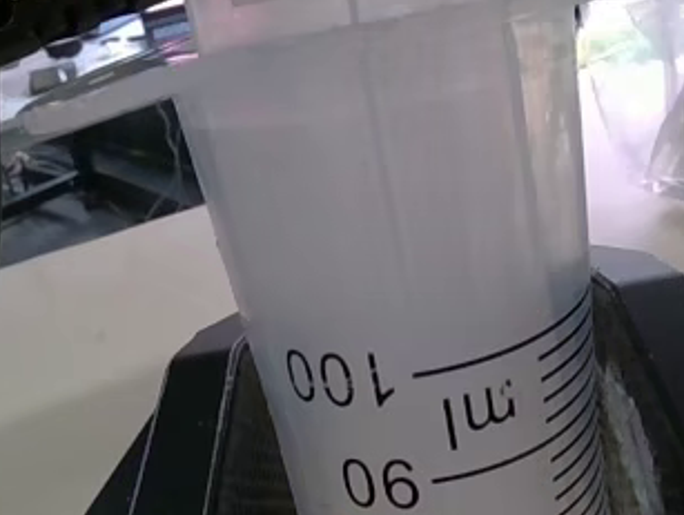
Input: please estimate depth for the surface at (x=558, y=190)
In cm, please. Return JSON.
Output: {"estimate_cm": 7.5}
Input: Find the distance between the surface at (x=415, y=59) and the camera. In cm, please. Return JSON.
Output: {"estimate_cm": 6.8}
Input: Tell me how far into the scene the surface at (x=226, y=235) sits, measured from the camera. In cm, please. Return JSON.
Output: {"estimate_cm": 7.8}
